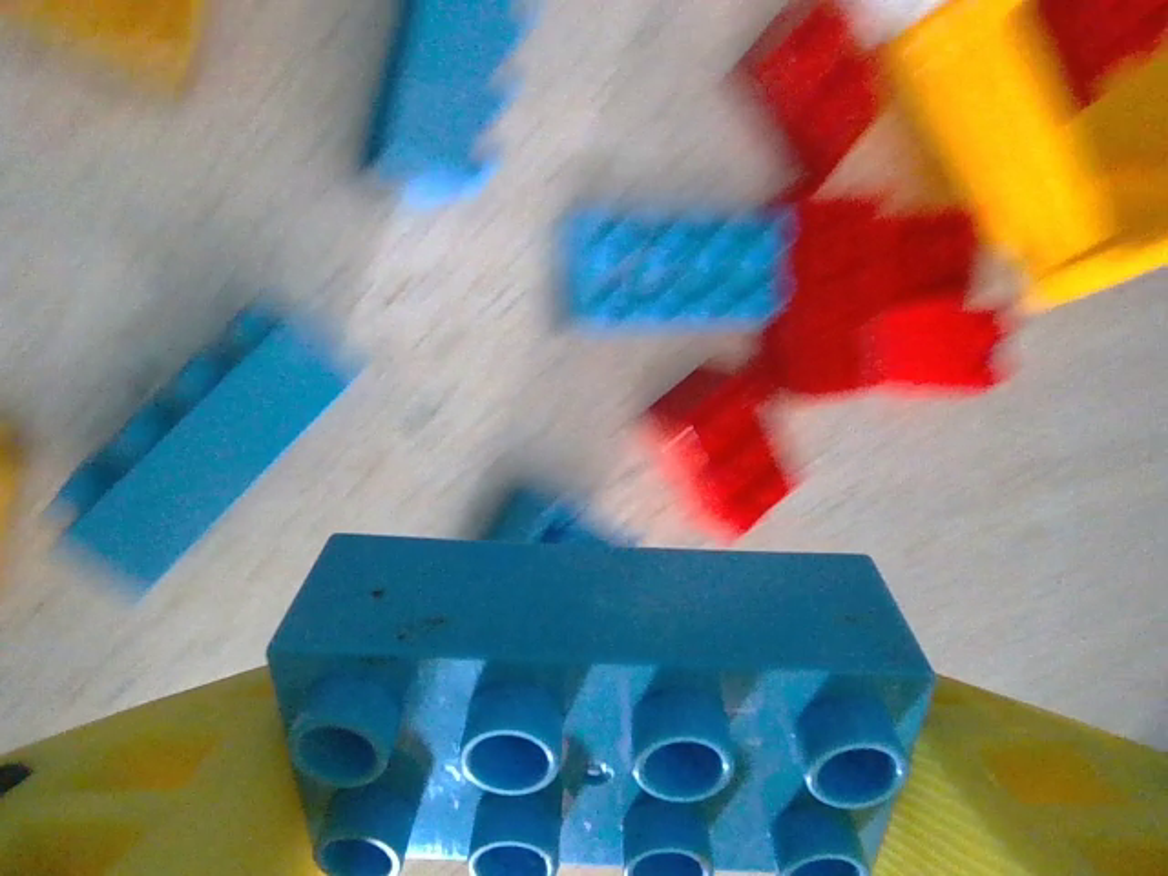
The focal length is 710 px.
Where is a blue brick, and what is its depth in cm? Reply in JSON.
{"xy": [643, 269], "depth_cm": 18.9}
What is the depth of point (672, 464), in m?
0.228
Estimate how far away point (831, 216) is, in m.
0.212
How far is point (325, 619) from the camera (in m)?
0.070
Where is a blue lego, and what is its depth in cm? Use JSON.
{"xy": [504, 707], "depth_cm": 6.5}
